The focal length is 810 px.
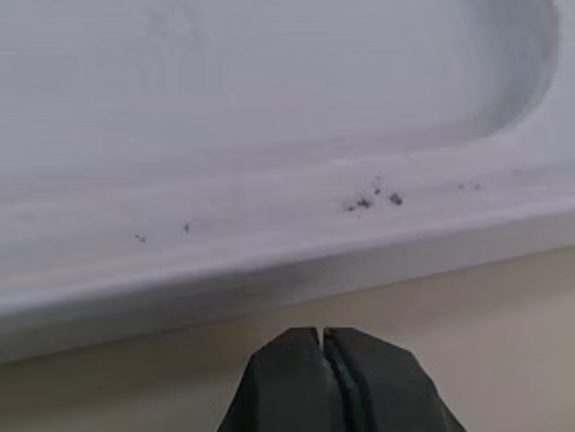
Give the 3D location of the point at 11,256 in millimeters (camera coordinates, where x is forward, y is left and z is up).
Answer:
(89, 31, -5)

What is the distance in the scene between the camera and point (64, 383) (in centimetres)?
9.0

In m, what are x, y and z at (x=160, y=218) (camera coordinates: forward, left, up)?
(0.099, 0.016, 0.000)

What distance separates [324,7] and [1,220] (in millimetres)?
65

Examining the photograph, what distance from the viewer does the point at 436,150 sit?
4.69 inches

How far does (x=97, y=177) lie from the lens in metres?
0.102

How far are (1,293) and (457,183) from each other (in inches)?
2.53

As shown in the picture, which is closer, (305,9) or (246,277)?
(246,277)

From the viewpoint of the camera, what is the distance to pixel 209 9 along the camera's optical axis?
0.123m

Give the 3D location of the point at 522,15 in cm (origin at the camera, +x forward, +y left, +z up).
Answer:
(14.4, -4.0, 3.4)

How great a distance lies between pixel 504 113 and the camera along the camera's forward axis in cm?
13.2

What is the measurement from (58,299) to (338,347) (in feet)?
0.098

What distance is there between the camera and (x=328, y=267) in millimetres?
101

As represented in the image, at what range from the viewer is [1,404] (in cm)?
8.7

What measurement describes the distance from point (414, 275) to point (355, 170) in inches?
0.65

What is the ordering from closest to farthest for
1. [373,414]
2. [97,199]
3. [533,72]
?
[373,414] → [97,199] → [533,72]

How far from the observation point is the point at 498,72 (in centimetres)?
13.6

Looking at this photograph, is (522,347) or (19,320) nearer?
(19,320)

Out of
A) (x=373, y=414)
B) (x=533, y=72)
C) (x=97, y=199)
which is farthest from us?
(x=533, y=72)

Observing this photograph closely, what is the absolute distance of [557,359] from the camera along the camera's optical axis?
12.5 cm
